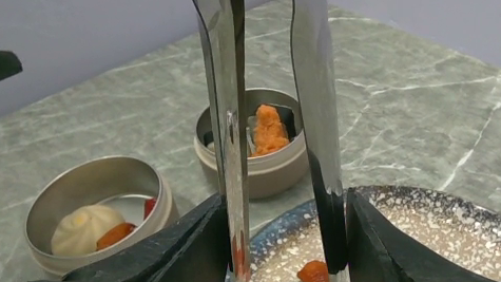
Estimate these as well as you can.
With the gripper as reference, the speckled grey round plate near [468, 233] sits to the right.
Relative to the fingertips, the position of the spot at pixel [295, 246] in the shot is lower.
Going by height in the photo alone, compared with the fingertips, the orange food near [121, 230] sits lower.
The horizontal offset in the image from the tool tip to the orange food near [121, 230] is 13.9 cm left.
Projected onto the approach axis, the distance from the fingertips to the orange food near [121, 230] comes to 7.9 cm.
